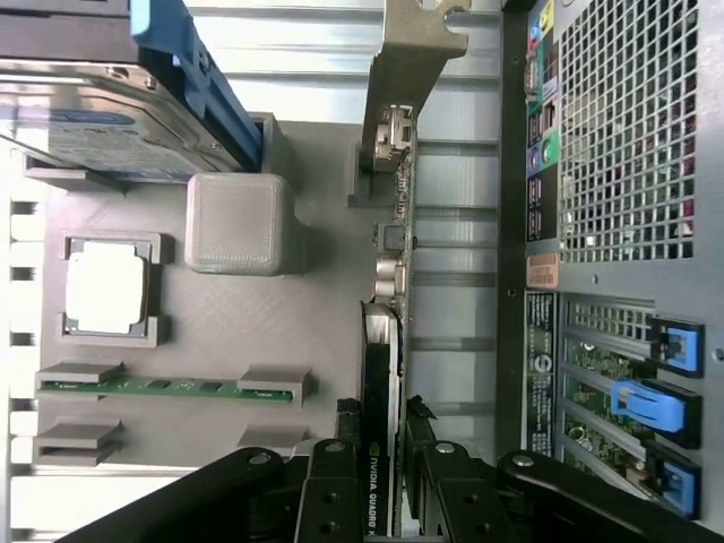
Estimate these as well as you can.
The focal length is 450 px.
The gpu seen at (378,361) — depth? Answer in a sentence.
The camera sees the gpu seen at (378,361) at a depth of 13.8 cm.
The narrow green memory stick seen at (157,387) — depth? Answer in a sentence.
The camera sees the narrow green memory stick seen at (157,387) at a depth of 24.4 cm.
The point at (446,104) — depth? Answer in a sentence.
The camera sees the point at (446,104) at a depth of 27.1 cm.
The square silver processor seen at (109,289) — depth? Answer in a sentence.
The camera sees the square silver processor seen at (109,289) at a depth of 24.8 cm.
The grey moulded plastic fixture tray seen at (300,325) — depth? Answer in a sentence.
The camera sees the grey moulded plastic fixture tray seen at (300,325) at a depth of 26.6 cm.
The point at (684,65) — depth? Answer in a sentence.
The camera sees the point at (684,65) at a depth of 13.3 cm.
